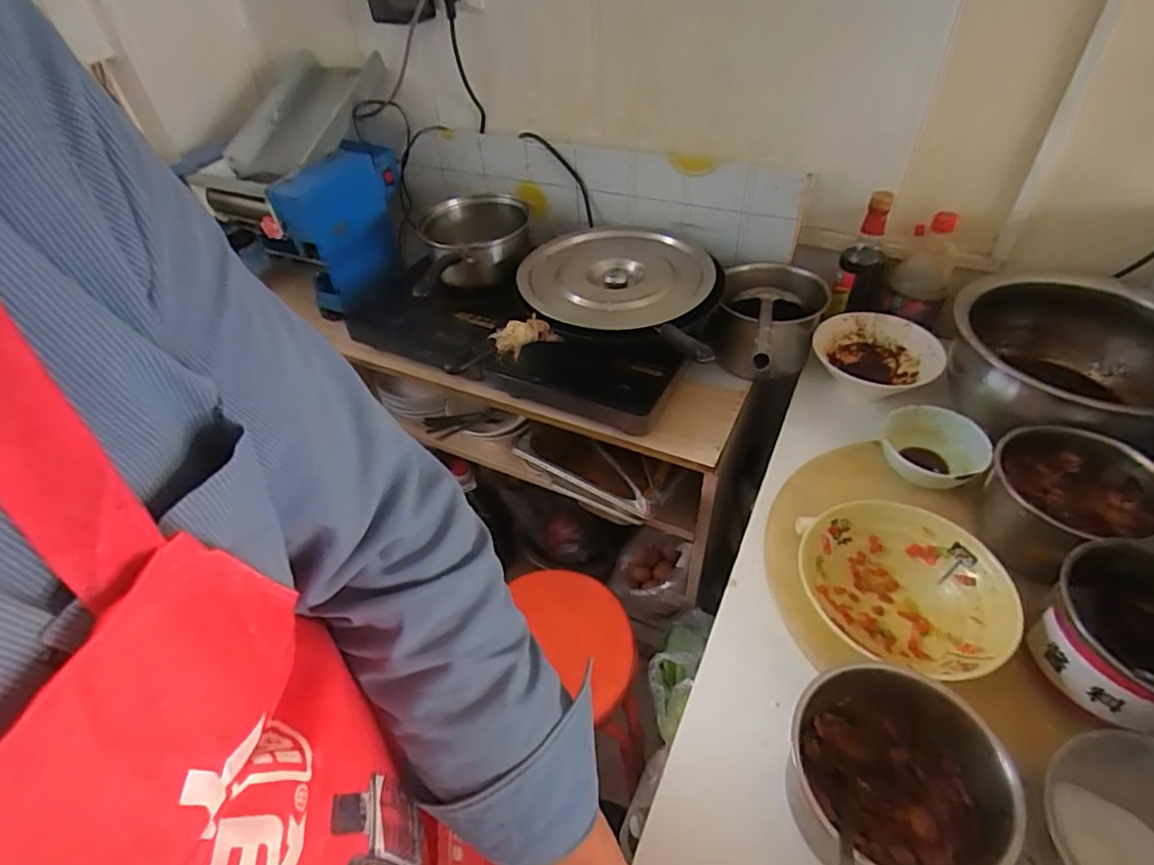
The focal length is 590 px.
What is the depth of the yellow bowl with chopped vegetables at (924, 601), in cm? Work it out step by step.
Edges: (798, 552), (1024, 625)
Actual size ~ 24.0 cm
Apparent size = sqrt((1024 - 798)**2 + (625 - 552)**2) = 237 px
Distance = focal length * actual size / apparent size = 590 * 24.0 / 237 = 59.7 cm
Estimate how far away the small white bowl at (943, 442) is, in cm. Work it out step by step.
Edges: (881, 447), (993, 447)
Actual size ~ 13.8 cm
Apparent size = 993 - 881 = 112 px
Distance = focal length * actual size / apparent size = 590 * 13.8 / 112 = 72.7 cm
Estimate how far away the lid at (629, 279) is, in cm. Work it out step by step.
Edges: (515, 277), (717, 277)
Actual size ~ 30.9 cm
Apparent size = 717 - 515 = 202 px
Distance = focal length * actual size / apparent size = 590 * 30.9 / 202 = 90.3 cm
